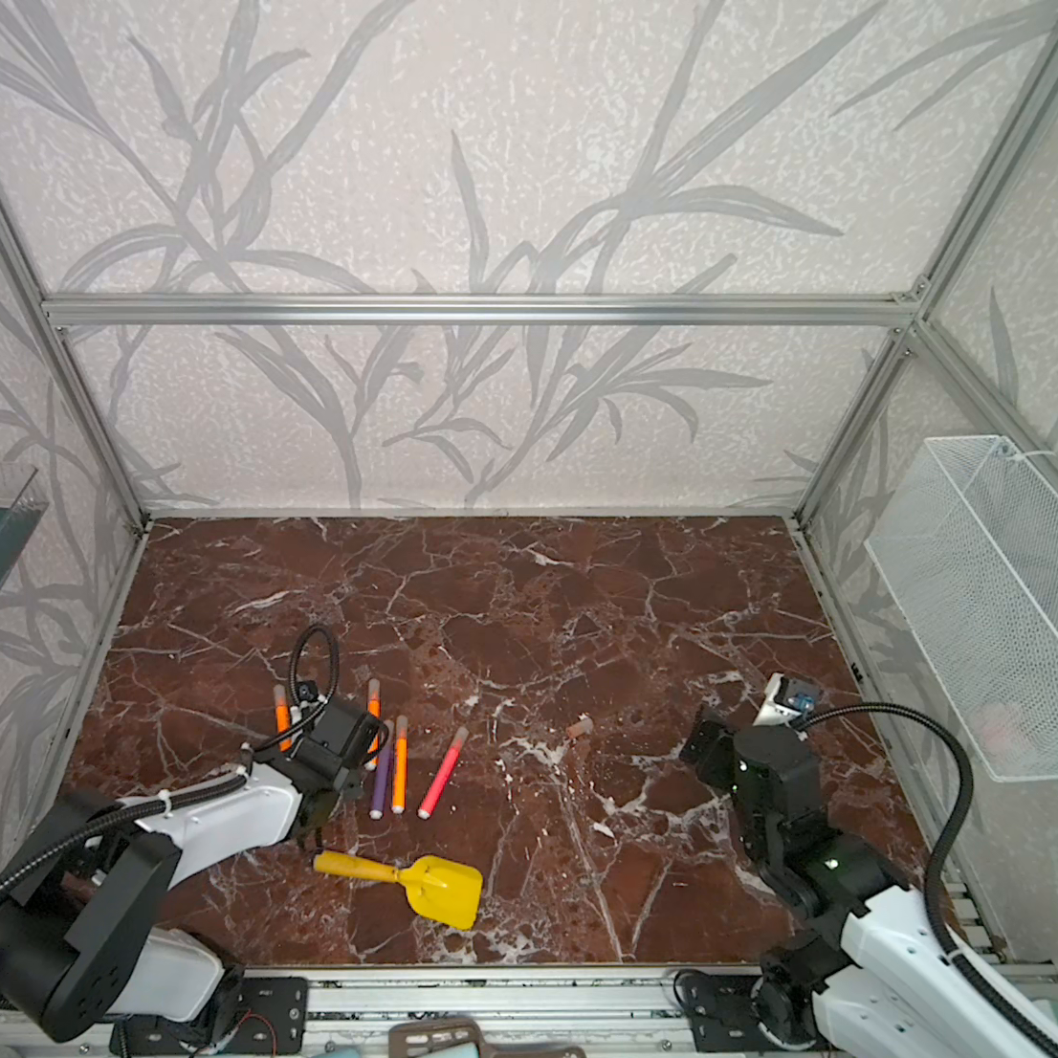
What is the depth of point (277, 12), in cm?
73.6
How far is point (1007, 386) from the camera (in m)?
0.852
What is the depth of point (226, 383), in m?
1.075
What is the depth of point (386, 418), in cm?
113.8
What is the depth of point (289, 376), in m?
1.070
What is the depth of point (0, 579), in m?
0.727
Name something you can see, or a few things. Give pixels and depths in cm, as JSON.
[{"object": "pink highlighter", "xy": [432, 798], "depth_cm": 90.8}, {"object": "purple highlighter", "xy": [385, 767], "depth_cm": 92.6}, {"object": "orange highlighter beside pink", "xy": [401, 750], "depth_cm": 94.5}, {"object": "white wire mesh basket", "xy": [1055, 656], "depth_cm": 63.4}, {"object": "yellow toy shovel", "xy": [442, 890], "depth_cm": 82.4}]
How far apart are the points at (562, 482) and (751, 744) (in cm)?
68.5
